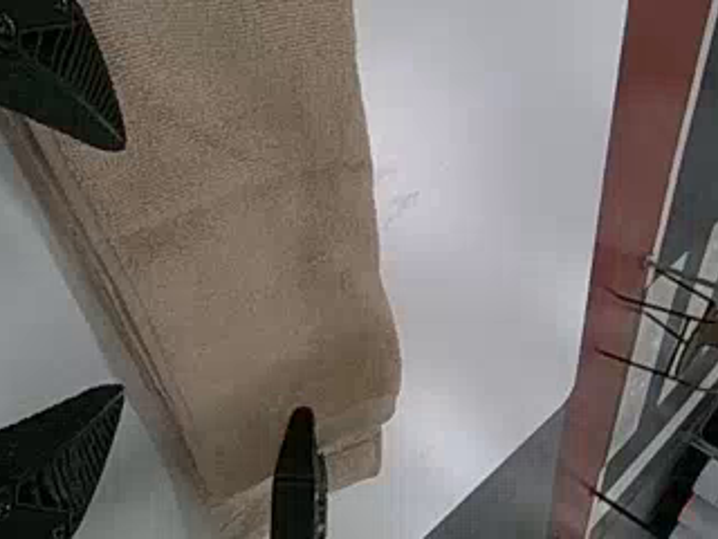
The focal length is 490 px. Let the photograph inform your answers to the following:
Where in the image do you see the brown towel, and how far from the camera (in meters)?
[254,245], 0.278 meters

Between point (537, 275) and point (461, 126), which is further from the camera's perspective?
point (537, 275)

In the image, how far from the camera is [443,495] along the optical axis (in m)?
0.63

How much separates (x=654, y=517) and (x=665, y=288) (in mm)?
5675

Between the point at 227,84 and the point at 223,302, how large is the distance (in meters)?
0.12

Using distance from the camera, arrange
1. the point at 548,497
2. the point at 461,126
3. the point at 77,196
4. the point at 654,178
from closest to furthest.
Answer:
the point at 77,196, the point at 461,126, the point at 654,178, the point at 548,497

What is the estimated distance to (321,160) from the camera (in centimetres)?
27.9

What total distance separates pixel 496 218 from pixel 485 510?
3296 mm

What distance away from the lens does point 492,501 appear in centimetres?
326.3

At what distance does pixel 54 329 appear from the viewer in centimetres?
23.5

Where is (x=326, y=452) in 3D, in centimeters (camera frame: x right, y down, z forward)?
(-2.8, 15.5, 41.1)

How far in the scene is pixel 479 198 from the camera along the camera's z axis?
0.43m

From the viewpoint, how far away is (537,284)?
0.56 m

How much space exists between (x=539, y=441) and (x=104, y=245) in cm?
362.9

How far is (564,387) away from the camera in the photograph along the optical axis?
2.467 ft

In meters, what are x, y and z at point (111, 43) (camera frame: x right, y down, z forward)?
(-0.105, -0.096, 0.196)

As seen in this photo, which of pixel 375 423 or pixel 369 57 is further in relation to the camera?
pixel 375 423

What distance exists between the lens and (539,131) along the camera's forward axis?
448 mm
